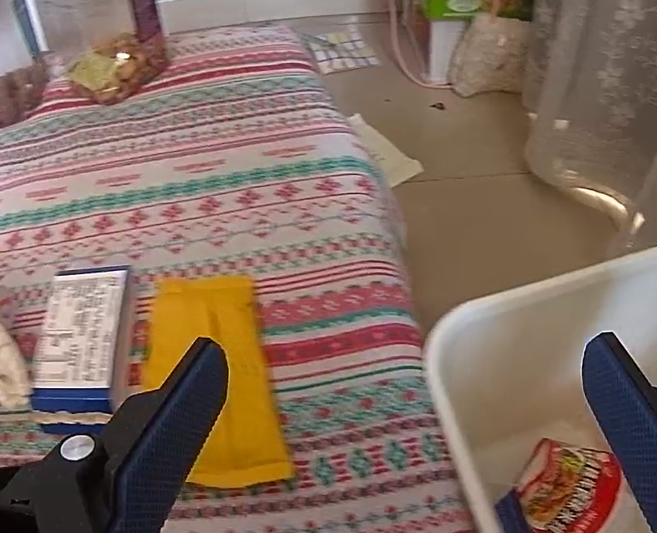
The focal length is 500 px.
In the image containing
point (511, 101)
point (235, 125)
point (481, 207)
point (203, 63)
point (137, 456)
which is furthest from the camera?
point (511, 101)

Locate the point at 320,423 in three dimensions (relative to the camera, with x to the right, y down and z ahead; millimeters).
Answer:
(-5, 78, 240)

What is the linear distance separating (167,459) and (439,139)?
30.15 inches

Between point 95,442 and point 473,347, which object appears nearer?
point 95,442

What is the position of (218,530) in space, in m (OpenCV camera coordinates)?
(-0.055, 0.124, 0.208)

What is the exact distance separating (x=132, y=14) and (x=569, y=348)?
0.47 metres

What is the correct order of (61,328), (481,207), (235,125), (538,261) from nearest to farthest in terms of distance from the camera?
(61,328)
(235,125)
(538,261)
(481,207)

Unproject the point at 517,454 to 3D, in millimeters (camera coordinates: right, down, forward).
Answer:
(175, 186, 434)

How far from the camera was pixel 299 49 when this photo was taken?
492 millimetres

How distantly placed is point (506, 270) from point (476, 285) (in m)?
0.05

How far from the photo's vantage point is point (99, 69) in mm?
429

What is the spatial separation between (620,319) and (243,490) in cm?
27.9

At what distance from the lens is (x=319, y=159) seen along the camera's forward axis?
364mm

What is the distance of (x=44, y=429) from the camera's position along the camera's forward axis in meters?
0.24

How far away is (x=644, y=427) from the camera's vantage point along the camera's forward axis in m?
0.07

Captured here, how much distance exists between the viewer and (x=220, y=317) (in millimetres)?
270

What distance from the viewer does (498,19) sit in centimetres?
71.1

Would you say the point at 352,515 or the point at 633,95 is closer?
the point at 352,515

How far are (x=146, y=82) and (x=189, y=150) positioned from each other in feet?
0.46

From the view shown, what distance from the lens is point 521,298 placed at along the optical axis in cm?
27.3

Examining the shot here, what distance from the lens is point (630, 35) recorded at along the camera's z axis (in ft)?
1.43

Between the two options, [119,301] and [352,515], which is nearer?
[352,515]
